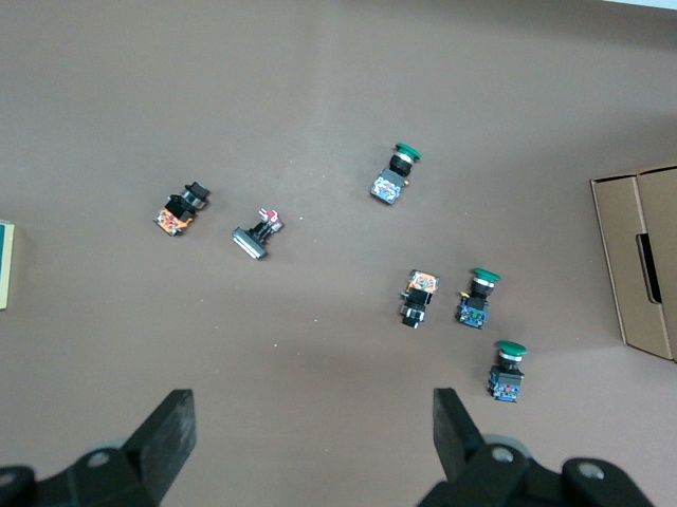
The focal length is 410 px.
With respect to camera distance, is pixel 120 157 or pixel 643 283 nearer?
pixel 643 283

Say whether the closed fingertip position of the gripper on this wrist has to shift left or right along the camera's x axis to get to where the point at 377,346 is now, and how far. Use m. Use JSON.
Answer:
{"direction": "right", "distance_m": 0.062}

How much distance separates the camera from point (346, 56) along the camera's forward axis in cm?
56.0

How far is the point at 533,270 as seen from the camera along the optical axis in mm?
575

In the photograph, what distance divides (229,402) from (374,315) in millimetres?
246

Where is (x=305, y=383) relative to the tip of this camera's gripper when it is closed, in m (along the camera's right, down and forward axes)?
(-0.040, 0.125, 0.422)

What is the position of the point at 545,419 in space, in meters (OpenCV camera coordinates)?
(0.295, 0.238, 0.586)

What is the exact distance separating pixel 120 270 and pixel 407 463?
1.631 ft

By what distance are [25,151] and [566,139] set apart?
755 mm

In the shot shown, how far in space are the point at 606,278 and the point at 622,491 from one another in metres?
0.578

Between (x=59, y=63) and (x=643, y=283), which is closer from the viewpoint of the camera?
(x=643, y=283)

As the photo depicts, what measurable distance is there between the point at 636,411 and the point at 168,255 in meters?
0.707

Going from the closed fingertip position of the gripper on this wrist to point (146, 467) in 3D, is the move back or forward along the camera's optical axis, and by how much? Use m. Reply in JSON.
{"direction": "back", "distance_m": 0.049}

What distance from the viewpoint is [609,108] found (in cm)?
56.2

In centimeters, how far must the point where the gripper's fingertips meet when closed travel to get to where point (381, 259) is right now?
42.0

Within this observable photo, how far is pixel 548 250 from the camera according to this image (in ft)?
1.882

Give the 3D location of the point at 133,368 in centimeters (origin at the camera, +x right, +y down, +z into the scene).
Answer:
(-29.8, 16.3, 58.5)

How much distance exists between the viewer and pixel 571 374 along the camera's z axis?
0.583 m

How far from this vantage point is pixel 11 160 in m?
0.569

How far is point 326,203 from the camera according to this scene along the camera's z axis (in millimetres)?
571

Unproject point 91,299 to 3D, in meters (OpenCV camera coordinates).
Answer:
(-0.356, 0.063, 0.579)

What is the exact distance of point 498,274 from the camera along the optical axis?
57.5 cm

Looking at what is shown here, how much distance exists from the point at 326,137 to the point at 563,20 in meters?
0.363

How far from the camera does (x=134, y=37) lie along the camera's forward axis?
0.560 m
